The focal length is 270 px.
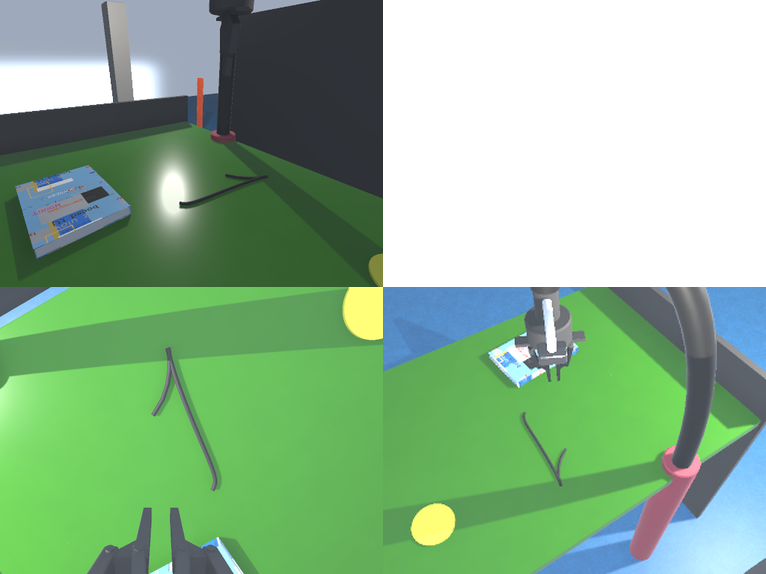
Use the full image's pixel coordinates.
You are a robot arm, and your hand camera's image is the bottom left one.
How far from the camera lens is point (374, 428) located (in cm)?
44.8

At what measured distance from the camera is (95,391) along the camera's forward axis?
392mm

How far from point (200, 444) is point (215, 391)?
8.5 centimetres

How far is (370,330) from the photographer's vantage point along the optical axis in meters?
0.402

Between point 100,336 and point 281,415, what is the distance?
0.965 ft

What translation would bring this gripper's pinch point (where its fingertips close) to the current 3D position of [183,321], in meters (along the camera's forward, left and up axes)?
(0.196, -0.009, 0.211)

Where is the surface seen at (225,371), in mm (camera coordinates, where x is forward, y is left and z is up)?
(402, -49, 88)

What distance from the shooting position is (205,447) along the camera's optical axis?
42.6cm

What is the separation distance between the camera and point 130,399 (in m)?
0.401

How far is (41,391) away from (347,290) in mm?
456

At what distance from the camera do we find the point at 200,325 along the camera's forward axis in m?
0.382

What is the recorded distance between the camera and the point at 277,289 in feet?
1.246

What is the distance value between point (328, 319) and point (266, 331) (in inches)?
3.47

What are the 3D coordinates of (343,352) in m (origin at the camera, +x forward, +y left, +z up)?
(0.411, -0.218, 0.113)

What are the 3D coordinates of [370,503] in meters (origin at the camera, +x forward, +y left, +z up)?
(0.484, -0.300, -0.124)

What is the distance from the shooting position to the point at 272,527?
481 mm

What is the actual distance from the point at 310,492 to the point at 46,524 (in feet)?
1.484

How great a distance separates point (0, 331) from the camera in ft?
1.176

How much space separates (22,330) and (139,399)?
19.0 centimetres
